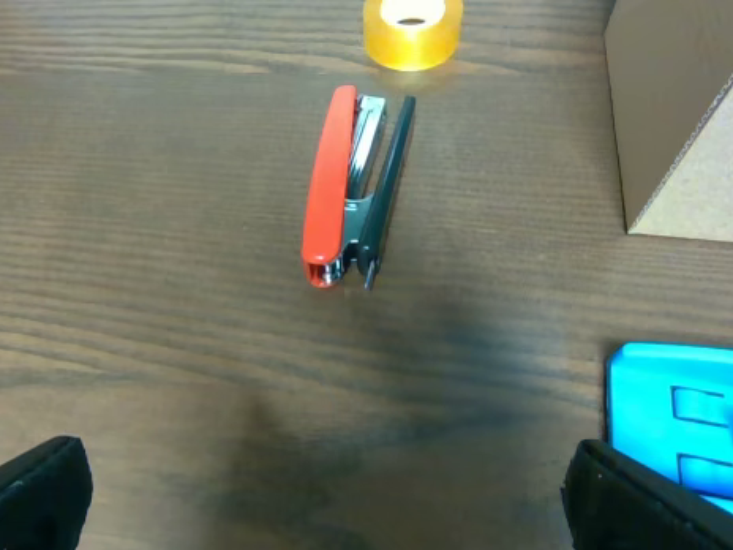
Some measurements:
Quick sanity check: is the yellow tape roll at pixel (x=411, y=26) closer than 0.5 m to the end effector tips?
Yes

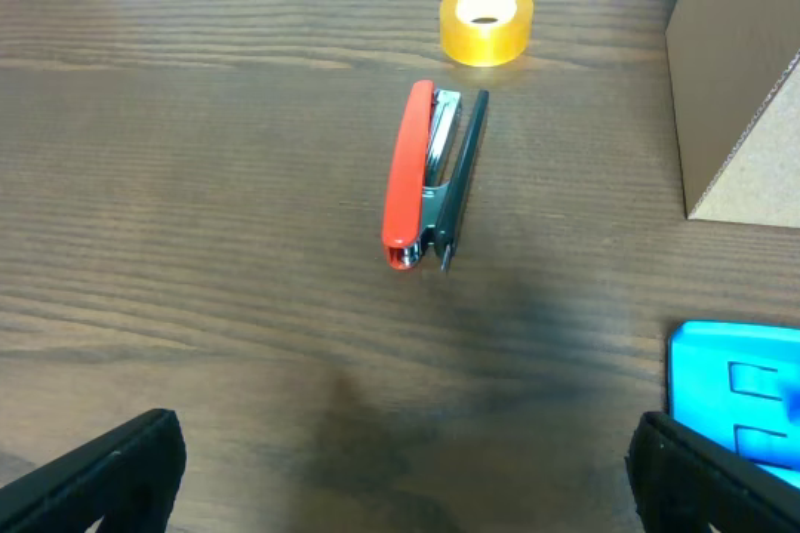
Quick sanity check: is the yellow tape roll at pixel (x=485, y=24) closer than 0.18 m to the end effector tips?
No

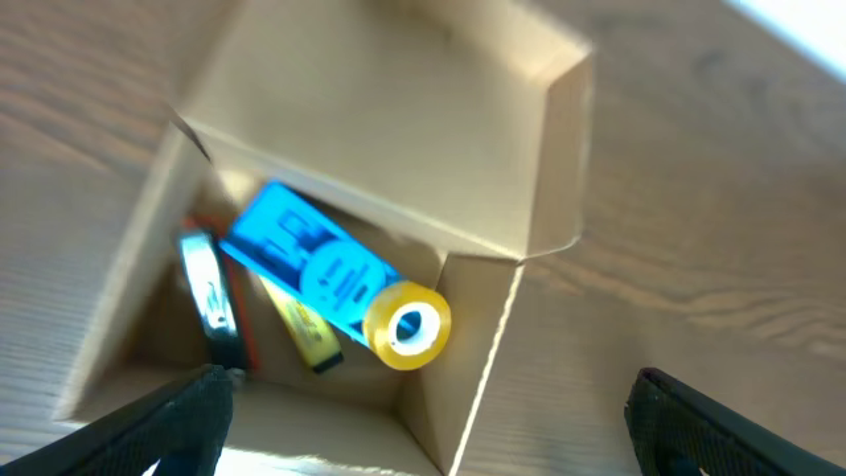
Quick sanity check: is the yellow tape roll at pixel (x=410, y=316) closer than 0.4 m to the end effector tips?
Yes

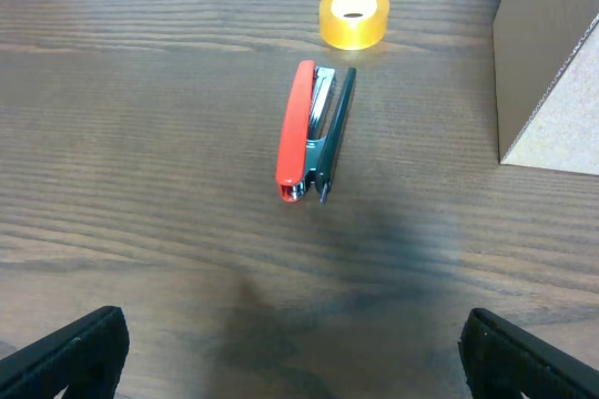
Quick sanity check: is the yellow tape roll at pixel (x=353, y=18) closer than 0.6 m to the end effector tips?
Yes

